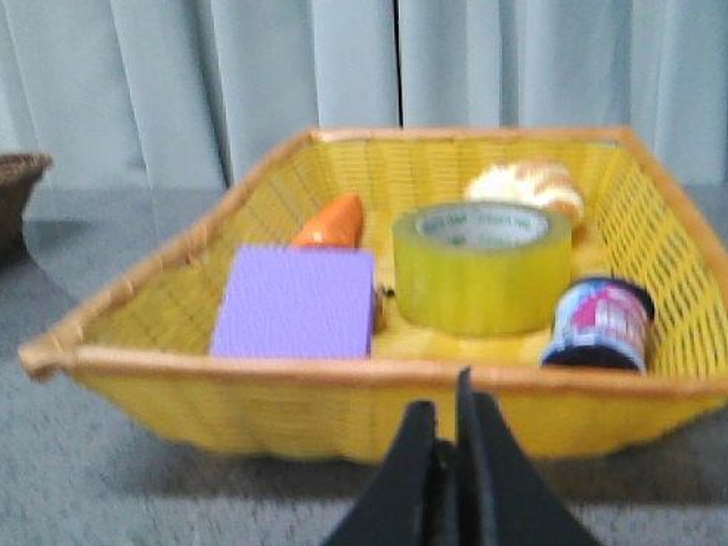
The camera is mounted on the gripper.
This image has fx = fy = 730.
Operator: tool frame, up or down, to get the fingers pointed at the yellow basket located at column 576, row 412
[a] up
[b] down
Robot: b
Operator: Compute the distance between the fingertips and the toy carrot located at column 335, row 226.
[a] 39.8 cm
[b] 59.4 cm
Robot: a
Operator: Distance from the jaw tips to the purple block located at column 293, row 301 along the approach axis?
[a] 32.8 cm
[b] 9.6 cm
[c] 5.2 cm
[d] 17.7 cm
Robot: d
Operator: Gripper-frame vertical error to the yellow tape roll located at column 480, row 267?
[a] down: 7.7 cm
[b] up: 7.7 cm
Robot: a
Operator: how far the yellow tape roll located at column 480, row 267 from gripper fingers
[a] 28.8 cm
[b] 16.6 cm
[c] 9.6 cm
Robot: a
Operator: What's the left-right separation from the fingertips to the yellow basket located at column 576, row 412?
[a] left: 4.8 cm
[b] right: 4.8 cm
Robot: b
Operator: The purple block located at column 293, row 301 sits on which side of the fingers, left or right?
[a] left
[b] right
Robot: a
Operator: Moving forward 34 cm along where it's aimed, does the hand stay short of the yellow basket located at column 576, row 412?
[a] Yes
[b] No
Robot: b
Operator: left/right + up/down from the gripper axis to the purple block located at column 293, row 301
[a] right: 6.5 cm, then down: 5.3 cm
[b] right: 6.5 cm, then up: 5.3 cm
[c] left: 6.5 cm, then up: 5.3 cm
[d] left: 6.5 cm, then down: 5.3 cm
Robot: d
